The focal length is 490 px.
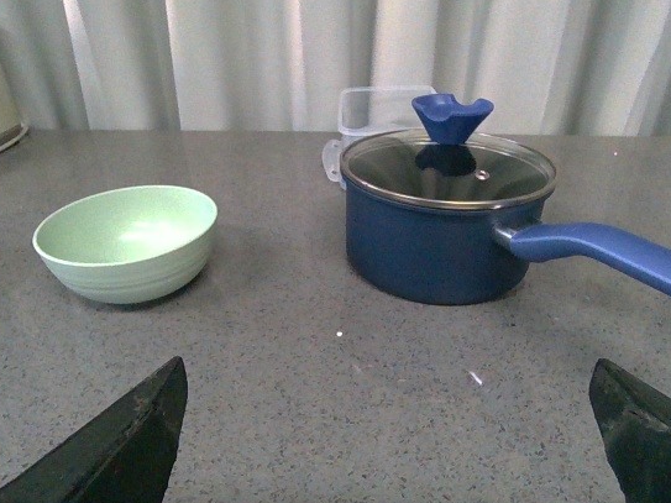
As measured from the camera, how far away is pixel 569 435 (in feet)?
0.906

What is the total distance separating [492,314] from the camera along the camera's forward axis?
376 millimetres

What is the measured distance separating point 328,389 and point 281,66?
58.6 centimetres

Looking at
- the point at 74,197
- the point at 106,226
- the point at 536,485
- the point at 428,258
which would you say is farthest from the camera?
the point at 74,197

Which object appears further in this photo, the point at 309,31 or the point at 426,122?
the point at 309,31

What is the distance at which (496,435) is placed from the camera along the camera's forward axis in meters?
0.276

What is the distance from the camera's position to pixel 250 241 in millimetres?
476

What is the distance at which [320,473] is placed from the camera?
0.255 metres

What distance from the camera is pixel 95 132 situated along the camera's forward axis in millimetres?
801

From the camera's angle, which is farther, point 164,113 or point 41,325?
point 164,113

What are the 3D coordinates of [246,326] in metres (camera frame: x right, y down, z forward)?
(-0.065, 0.056, 0.362)

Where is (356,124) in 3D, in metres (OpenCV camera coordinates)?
(0.033, -0.202, 0.785)

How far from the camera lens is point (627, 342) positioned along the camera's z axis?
0.346 m

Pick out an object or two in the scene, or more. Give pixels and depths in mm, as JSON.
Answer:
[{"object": "green bowl", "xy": [127, 241], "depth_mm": 437}, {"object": "long blue handle", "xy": [625, 263], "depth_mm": 262}]

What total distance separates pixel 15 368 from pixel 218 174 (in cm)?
36.5

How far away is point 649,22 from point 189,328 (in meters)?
0.753

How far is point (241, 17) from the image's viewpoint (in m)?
0.725

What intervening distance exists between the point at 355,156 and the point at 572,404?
0.245 m
